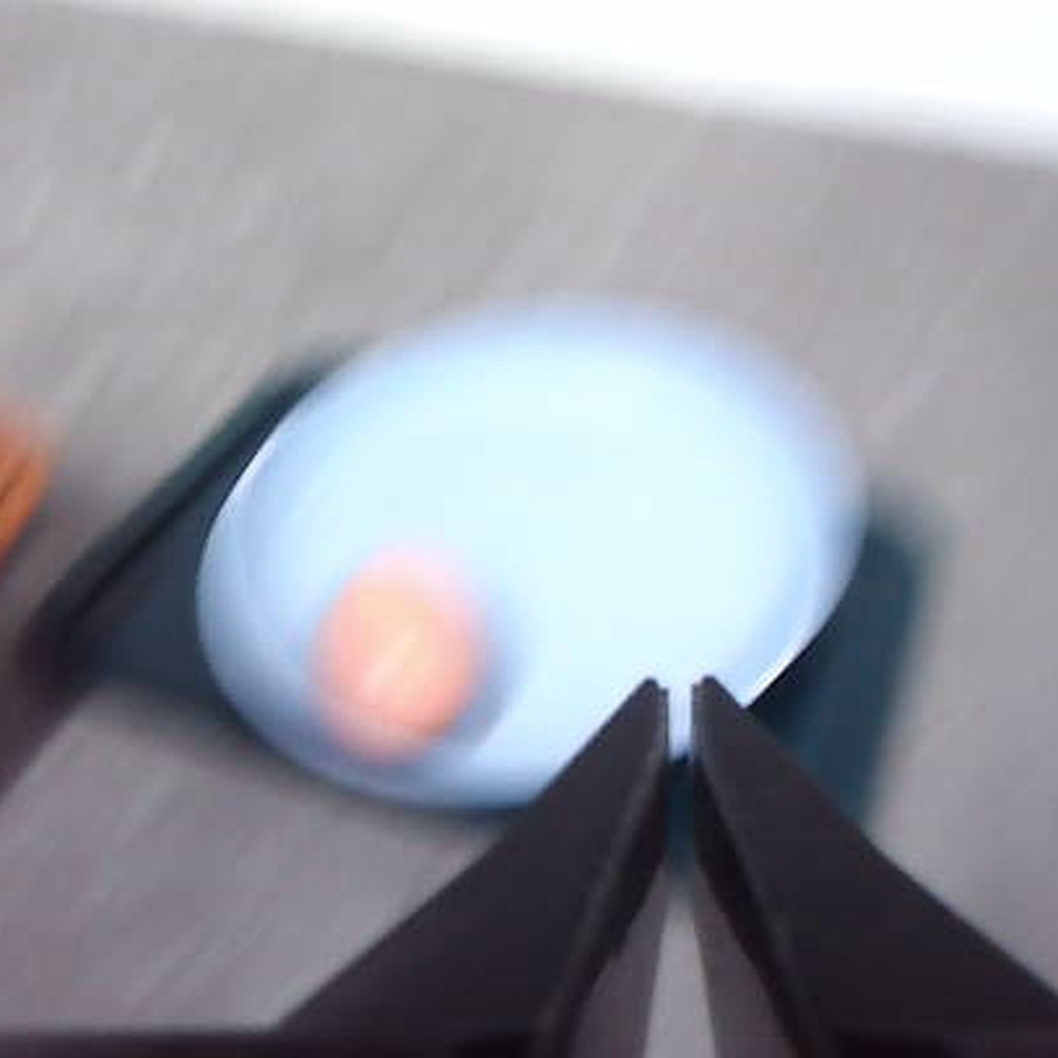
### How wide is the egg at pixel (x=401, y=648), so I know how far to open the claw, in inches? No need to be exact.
2in

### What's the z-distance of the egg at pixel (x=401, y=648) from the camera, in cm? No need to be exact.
32cm

